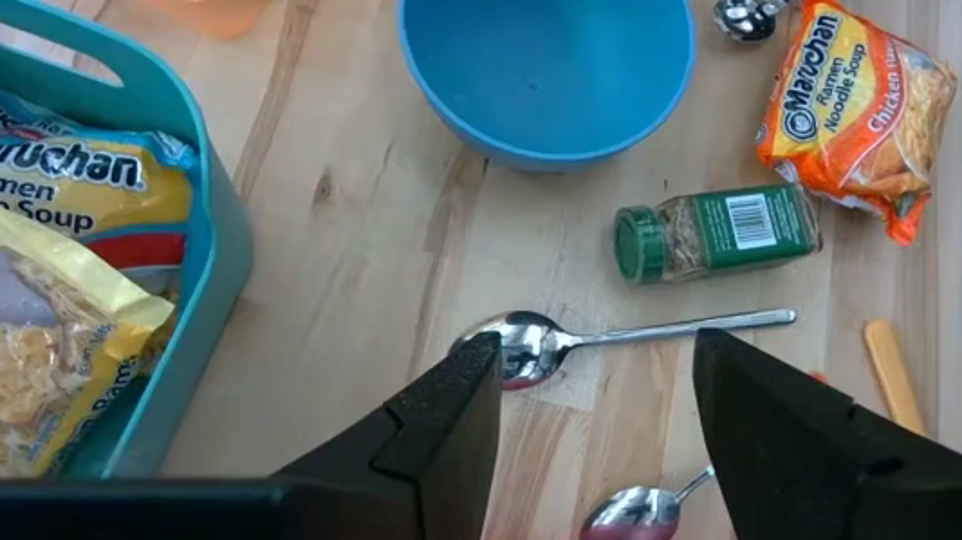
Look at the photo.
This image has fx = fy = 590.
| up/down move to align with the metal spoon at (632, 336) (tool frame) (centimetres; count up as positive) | -10.2 |
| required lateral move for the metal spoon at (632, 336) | right |
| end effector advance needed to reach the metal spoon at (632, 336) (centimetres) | 19.6 |
